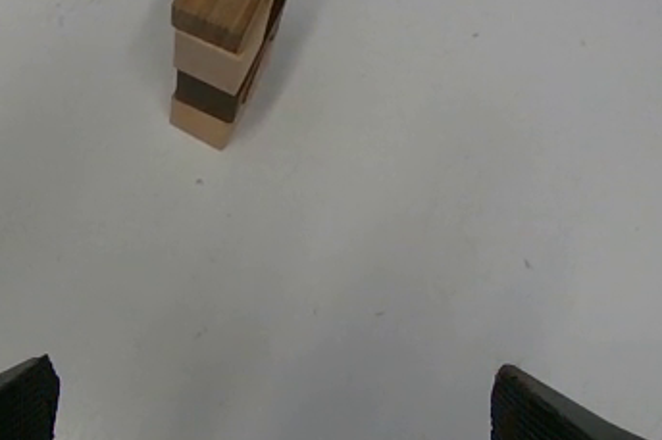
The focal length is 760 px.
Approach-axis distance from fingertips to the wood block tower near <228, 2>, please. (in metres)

0.186 metres

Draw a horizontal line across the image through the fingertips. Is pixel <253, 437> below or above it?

below

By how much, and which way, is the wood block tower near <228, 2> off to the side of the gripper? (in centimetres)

left 2.4 centimetres

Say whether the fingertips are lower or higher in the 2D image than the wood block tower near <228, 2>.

lower

